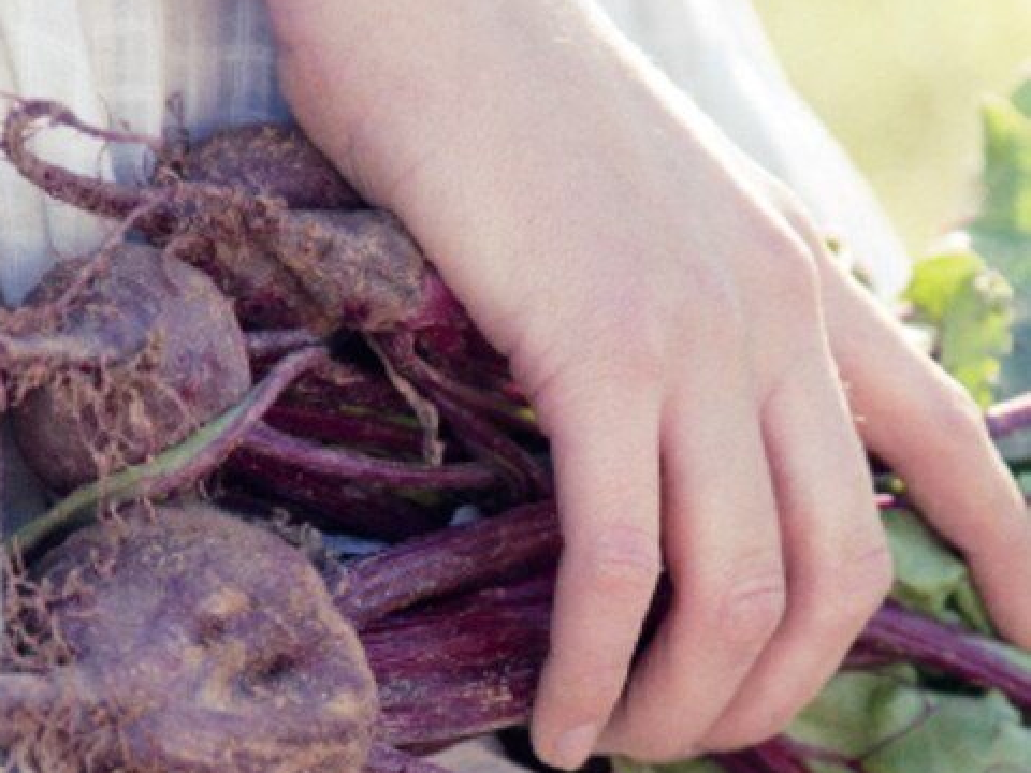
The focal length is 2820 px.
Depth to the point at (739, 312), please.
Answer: 50 cm
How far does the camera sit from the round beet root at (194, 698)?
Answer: 44 cm
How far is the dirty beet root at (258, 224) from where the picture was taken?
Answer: 49 cm
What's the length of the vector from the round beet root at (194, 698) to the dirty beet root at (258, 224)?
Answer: 9 cm
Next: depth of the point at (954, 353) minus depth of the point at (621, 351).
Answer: 12 cm
